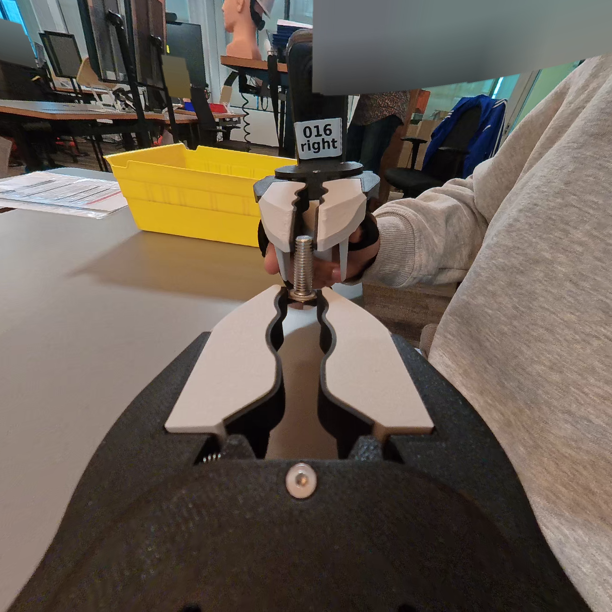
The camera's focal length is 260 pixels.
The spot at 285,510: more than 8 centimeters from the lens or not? Nope
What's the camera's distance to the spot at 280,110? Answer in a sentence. The distance from the camera to the spot at 280,110 is 153.4 centimeters.
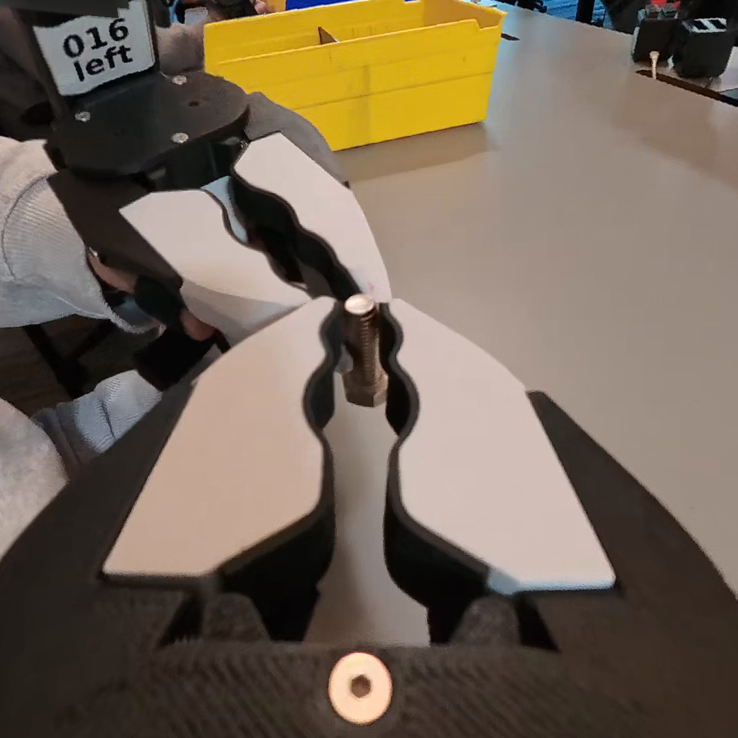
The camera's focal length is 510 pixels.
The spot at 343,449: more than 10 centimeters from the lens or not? Yep
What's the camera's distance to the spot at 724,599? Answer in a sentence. The distance from the camera to the spot at 724,599 is 6.6 centimeters.
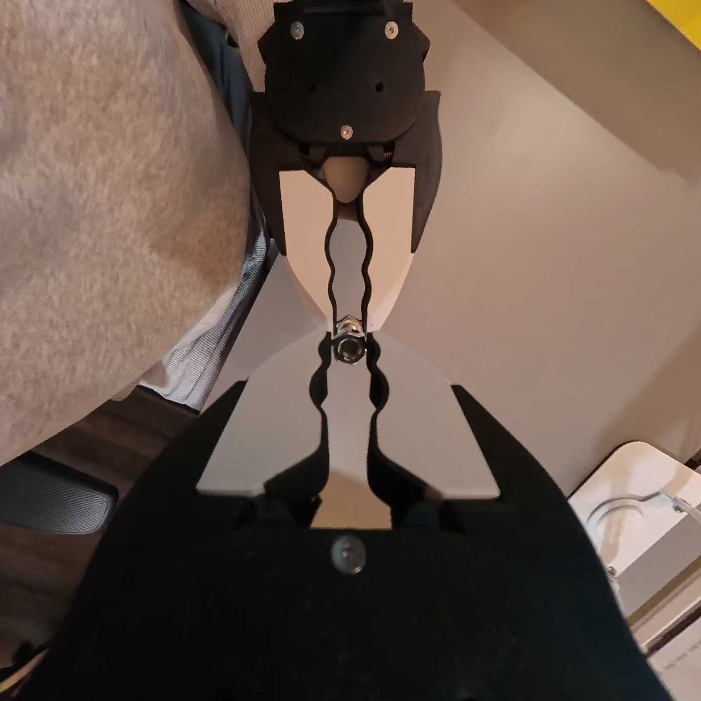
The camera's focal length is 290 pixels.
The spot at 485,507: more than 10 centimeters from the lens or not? Nope
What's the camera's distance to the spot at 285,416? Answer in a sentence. The distance from the camera to the spot at 285,416 is 8.3 centimeters.
